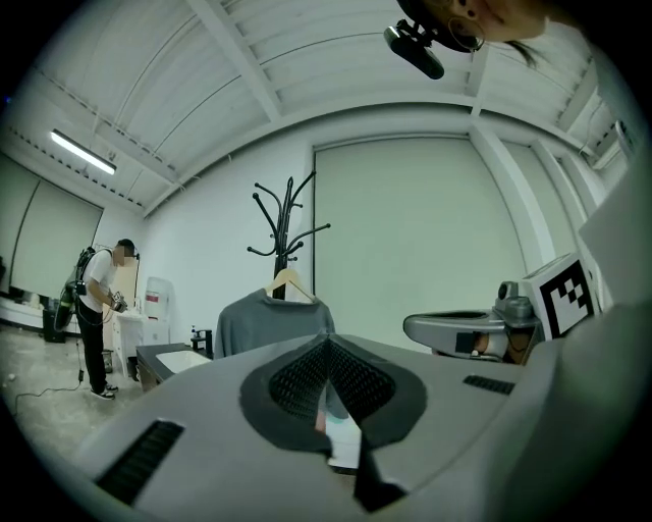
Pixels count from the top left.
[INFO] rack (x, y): (287, 219)
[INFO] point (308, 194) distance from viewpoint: 111 centimetres.
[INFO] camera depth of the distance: Can't see any distance.
